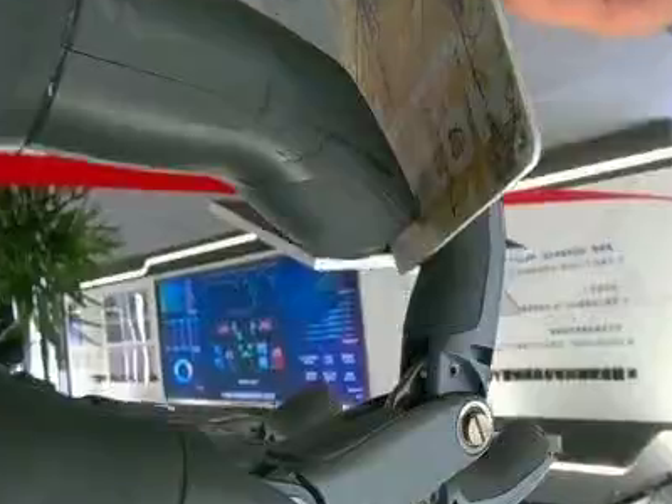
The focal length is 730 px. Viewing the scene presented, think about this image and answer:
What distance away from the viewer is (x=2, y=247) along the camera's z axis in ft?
9.239

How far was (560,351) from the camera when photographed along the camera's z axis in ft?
20.491

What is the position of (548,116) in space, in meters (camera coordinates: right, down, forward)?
(1.529, -0.967, 5.125)

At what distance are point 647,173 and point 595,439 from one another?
2288 mm

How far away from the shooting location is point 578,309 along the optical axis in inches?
240.68

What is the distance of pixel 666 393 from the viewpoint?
18.426 ft

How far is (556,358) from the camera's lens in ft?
20.558

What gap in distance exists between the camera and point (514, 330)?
6566mm

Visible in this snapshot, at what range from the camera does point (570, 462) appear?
6190 mm

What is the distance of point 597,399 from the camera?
602.2 centimetres

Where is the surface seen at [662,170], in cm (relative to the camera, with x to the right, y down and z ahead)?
(261.9, -65.3, 562.7)
